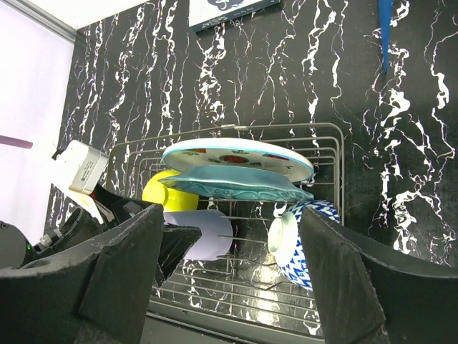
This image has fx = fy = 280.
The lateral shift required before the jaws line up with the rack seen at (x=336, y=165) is 0.165 m right.
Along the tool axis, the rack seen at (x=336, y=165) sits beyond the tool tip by 0.209 m.
